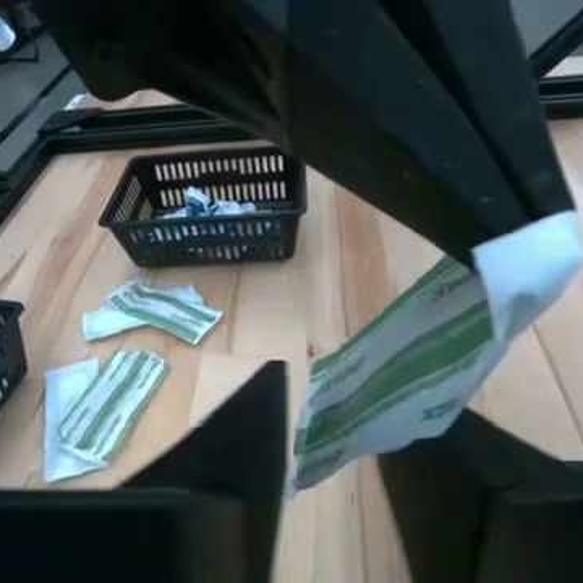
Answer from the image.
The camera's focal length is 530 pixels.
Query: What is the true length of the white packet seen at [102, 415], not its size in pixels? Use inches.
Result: 3.1
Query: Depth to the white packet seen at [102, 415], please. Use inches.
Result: 12.4
